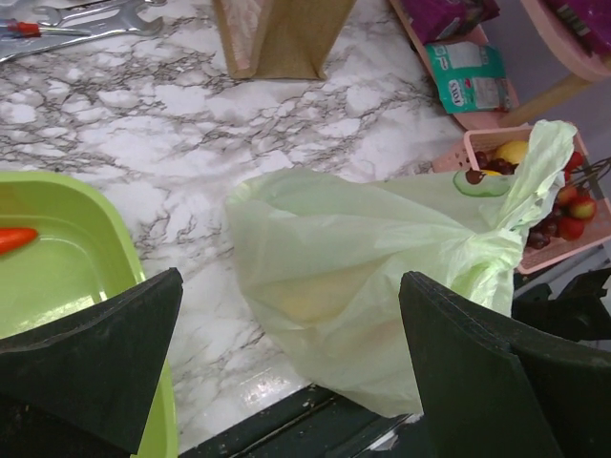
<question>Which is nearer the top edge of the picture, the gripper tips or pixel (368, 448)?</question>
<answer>The gripper tips are closer to the top edge than pixel (368, 448).</answer>
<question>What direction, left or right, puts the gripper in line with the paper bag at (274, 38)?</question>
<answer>The paper bag at (274, 38)? left.</answer>
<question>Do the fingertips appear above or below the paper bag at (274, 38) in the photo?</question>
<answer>The fingertips appear below the paper bag at (274, 38) in the photo.</answer>
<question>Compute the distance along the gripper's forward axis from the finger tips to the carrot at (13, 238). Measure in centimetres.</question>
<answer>11.9 centimetres forward.</answer>
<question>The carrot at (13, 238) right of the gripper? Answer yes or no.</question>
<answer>No</answer>
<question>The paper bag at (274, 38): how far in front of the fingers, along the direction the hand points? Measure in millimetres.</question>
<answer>Roughly 410 millimetres ahead of the tips.</answer>
